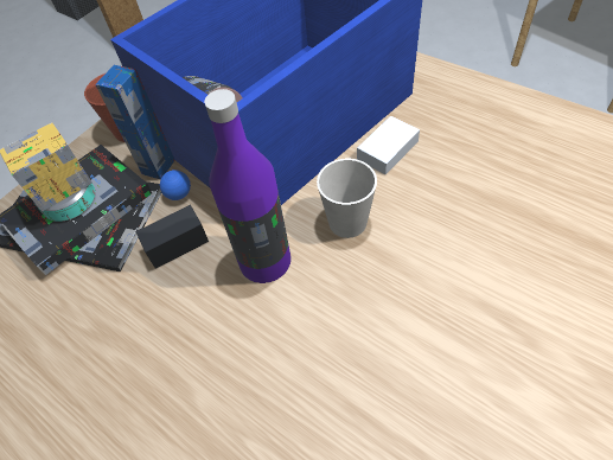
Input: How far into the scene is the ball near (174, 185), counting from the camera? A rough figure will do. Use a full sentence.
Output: The distance from the camera to the ball near (174, 185) comes out to 30 inches.
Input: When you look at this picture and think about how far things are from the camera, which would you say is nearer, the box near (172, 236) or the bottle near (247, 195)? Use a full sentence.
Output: In the comparison between the box near (172, 236) and the bottle near (247, 195), the closer to the camera is the bottle.
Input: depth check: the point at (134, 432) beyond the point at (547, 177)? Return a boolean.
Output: False
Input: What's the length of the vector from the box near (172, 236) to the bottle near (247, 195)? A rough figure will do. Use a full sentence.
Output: A straight line from the box near (172, 236) to the bottle near (247, 195) would be 8 inches long.
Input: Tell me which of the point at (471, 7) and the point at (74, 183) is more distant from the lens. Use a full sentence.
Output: Of the two, the point at (471, 7) and the point at (74, 183), the farther is the point at (471, 7).
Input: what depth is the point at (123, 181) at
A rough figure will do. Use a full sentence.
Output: From where the picture was taken, the point at (123, 181) is about 31 inches away.
